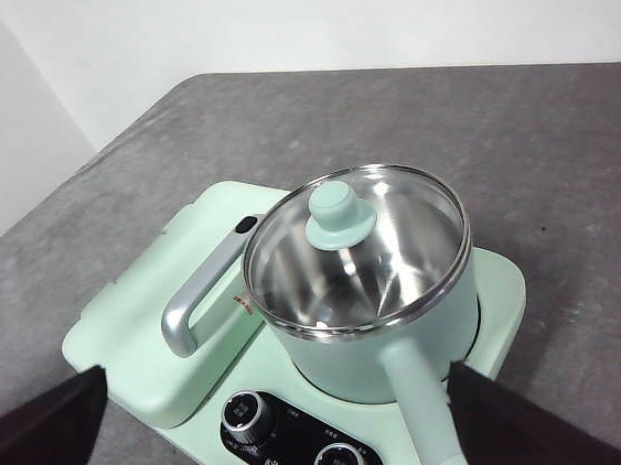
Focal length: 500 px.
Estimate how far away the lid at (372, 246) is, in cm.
33.9
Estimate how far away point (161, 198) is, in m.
0.78
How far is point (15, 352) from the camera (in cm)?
63.3
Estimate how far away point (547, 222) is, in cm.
48.3
